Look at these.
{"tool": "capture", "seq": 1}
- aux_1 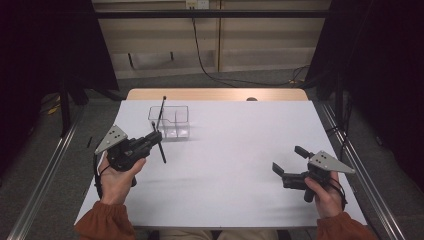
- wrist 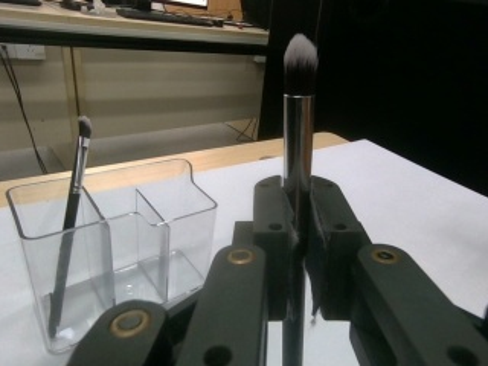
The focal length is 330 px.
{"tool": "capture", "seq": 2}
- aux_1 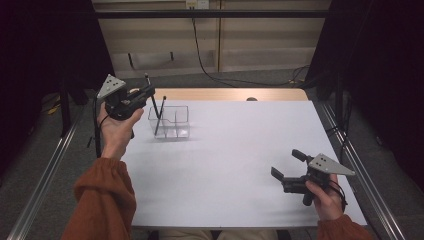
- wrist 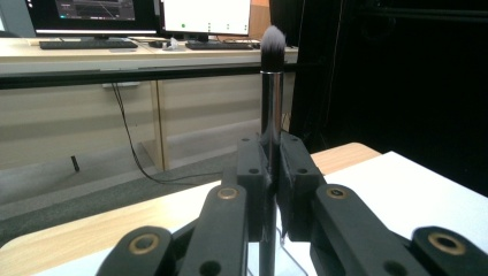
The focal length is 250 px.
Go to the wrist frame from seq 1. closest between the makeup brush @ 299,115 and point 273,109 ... the makeup brush @ 299,115
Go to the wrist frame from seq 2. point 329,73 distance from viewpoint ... 144.6 cm
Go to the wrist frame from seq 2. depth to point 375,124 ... 132.9 cm
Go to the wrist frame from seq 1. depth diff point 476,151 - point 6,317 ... 78.3 cm
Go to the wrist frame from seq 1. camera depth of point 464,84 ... 103.6 cm
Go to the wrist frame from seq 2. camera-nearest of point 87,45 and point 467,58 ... point 467,58
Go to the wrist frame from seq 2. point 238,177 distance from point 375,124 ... 143.8 cm
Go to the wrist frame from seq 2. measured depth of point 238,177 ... 7.7 cm
